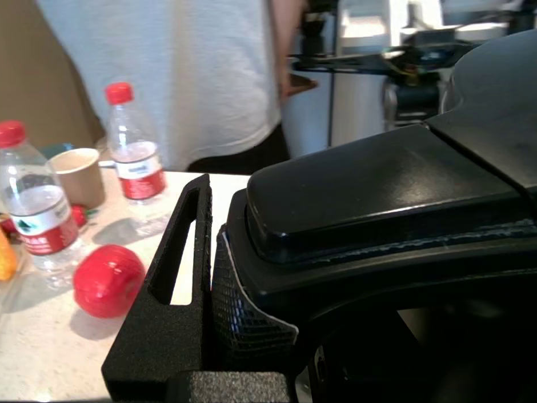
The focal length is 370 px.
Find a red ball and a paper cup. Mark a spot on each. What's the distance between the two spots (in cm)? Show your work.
Red ball: at (109, 280), depth ≈ 38.6 cm
Paper cup: at (79, 177), depth ≈ 55.0 cm
Difference across the image ≈ 15.3 cm
Depth difference = 55.0 − 38.6 = 16.4 cm
Total distance = √(difference across the image² + depth difference²) = √(15.3² + 16.4²) = 22.4 cm
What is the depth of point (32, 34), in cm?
251.0
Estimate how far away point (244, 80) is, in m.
0.695
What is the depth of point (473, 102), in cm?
8.3
